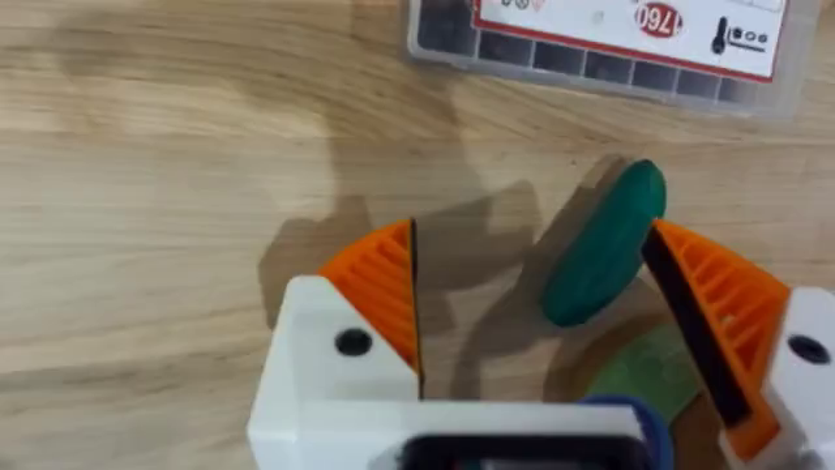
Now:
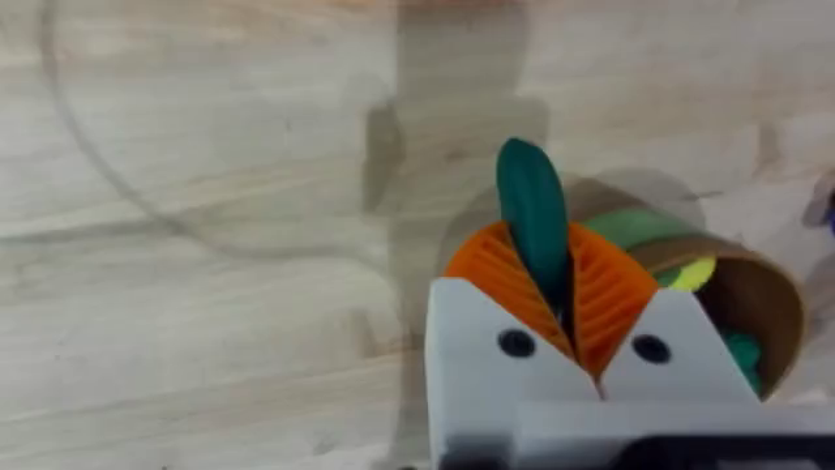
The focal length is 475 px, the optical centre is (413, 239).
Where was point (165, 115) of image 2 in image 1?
[200, 222]
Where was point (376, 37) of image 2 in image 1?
[477, 161]
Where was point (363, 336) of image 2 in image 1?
out of view
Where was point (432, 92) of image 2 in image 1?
[526, 228]
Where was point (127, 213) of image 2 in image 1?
[103, 352]
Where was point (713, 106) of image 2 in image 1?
[779, 270]
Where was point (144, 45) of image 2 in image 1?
[198, 132]
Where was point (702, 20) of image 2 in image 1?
[774, 187]
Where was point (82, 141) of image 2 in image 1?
[68, 246]
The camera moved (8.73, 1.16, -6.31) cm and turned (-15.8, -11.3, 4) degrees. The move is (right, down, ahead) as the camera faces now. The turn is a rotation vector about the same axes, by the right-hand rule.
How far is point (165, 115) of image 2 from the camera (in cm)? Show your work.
Match in image 1: (200, 222)
Lens distortion: small
Corrected for the turn = (200, 222) rotated by (15.8, 11.3, -4) degrees = (293, 103)
Disparity in x = 293 - 165 = 128 px
Pixels from centre = 293 - 413 = -120 px
Depth = (focal length * move right - pixels from centre * move ahead) / disparity = (475 * 8.73 - (-120) * (-6.31)) / 128 = (4146.75 - 757.2) / 128 = 3389.55 / 128 = 26.5 cm
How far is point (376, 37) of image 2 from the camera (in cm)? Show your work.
Match in image 1: (477, 161)
Lens distortion: small
Corrected for the turn = (477, 161) rotated by (15.8, 11.3, -4) degrees = (576, -1)
Disparity in x = 576 - 376 = 200 px
Pixels from centre = 576 - 413 = 163 px
Depth = (focal length * move right - pixels from centre * move ahead) / disparity = (475 * 8.73 - 163 * (-6.31)) / 200 = (4146.75 - (-1028.53)) / 200 = 5175.28 / 200 = 25.9 cm
